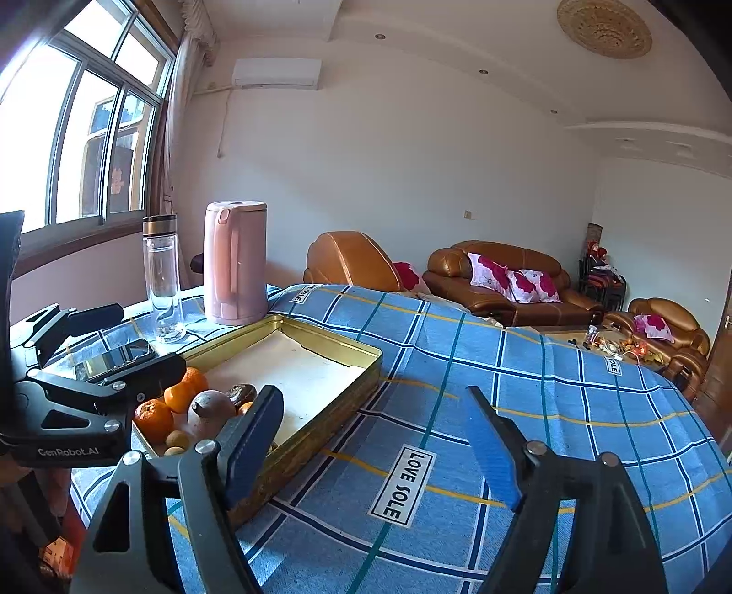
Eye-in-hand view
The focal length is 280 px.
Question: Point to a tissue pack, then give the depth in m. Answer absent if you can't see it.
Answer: absent

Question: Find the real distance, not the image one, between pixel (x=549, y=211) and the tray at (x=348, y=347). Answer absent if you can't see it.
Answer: 3.79m

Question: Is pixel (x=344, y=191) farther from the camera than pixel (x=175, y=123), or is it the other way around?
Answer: Pixel (x=344, y=191)

